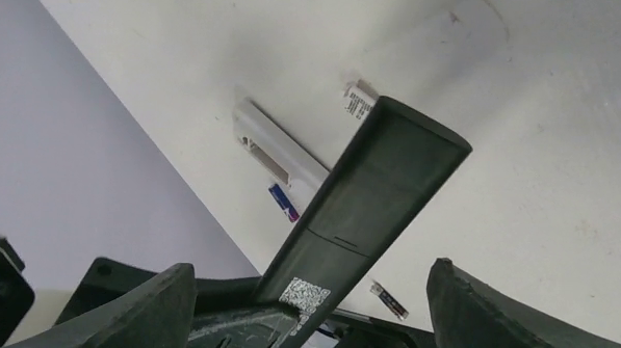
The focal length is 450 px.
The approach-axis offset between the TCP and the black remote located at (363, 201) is 0.034m.
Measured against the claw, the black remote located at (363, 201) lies right.
